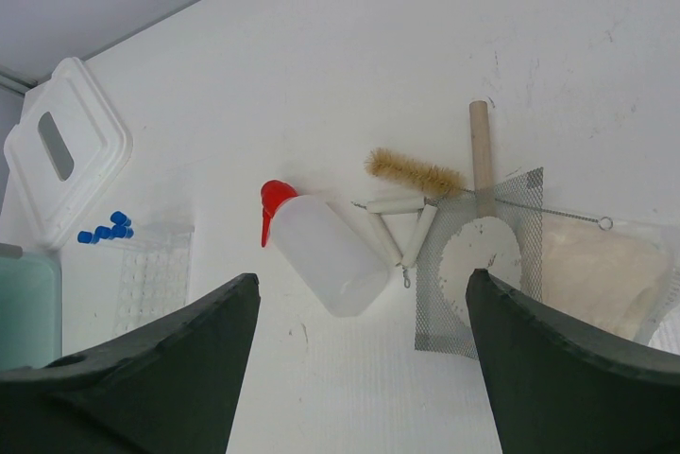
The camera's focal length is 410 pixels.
After exchanging the two side halves of this picture, would the right half contain the wooden handle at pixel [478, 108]? Format: JSON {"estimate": "no"}
If the wooden handle were packed so it is in the same image column as the white squeeze bottle at pixel [341, 270], would that mean pushing it right? Format: JSON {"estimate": "no"}
Reading the photo row by row from the bottom, which of the white squeeze bottle at pixel [341, 270] or the wooden handle would you reach first? Format: JSON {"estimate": "the white squeeze bottle"}
